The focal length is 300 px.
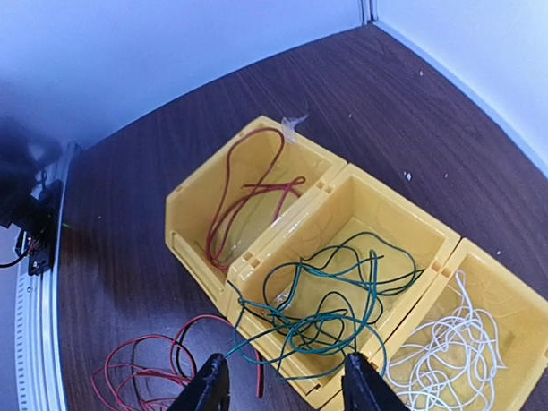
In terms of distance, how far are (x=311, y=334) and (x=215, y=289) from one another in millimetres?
102

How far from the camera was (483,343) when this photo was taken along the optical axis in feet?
0.706

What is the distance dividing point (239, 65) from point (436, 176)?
0.455 m

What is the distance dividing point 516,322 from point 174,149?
49.4 centimetres

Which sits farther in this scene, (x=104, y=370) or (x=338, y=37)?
(x=338, y=37)

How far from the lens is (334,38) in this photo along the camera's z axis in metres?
0.524

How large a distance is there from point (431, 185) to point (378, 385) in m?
0.306

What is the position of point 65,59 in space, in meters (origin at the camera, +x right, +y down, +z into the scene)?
(-0.398, -0.277, 0.438)

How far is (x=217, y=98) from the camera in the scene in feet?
1.649

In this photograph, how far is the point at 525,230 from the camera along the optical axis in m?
0.261

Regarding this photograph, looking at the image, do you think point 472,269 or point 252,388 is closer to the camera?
point 472,269

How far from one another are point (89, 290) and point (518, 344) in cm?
50.8

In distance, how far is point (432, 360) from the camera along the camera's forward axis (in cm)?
22.5

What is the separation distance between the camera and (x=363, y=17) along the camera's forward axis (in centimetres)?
56.8

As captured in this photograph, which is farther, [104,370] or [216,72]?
[216,72]

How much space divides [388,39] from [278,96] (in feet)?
0.825

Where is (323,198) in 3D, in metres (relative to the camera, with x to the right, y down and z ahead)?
(0.042, -0.006, 0.256)

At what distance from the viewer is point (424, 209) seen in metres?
0.309

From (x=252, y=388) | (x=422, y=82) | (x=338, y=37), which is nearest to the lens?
(x=252, y=388)

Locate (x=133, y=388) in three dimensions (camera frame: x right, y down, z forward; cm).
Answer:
(-16.3, 21.0, 28.1)

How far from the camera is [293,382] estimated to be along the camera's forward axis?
22.6cm

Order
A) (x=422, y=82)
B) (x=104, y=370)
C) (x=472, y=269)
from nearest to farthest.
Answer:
(x=472, y=269)
(x=104, y=370)
(x=422, y=82)

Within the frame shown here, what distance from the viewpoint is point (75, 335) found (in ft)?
1.091
